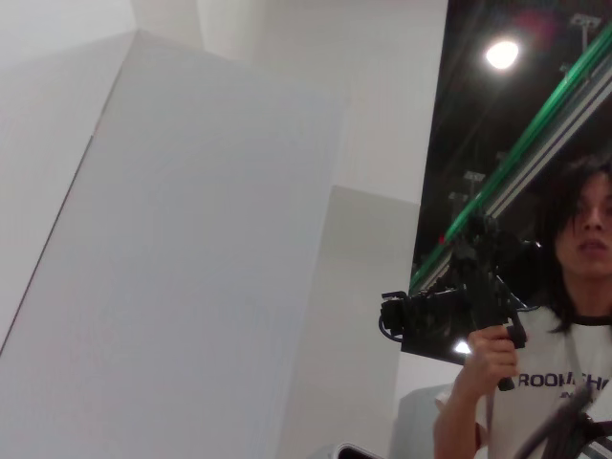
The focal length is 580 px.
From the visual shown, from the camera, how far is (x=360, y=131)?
2.427m

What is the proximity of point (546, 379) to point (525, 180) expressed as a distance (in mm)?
3011

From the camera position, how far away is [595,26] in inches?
138.38

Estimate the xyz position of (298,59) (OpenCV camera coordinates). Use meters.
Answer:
(-0.004, -0.749, 2.531)

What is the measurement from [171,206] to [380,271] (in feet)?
4.373

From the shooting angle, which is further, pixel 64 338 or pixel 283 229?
pixel 283 229

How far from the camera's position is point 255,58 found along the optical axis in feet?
8.133

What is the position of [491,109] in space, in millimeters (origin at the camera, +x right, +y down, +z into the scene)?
(1473, -947, 4516)

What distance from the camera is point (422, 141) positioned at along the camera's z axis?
8.047 ft

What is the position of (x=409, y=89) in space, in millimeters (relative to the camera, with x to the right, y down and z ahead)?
(486, -632, 2583)

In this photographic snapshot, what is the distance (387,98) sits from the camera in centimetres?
253.3

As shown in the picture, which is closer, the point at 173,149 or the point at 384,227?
the point at 173,149

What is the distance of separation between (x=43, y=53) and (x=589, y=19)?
3.630 metres

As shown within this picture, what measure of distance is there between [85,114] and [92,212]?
0.150m

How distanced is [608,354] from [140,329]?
0.790m

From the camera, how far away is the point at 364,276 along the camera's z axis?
2.099m

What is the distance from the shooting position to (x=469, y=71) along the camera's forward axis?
4.363 m

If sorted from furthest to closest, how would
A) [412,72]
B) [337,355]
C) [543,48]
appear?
[543,48], [412,72], [337,355]

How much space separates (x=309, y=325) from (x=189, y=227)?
3.816 feet

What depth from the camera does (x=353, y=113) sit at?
8.085 ft

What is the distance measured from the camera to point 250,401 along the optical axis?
31.45 inches

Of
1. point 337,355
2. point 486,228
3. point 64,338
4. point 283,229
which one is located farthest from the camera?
point 337,355

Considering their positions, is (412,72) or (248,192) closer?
(248,192)
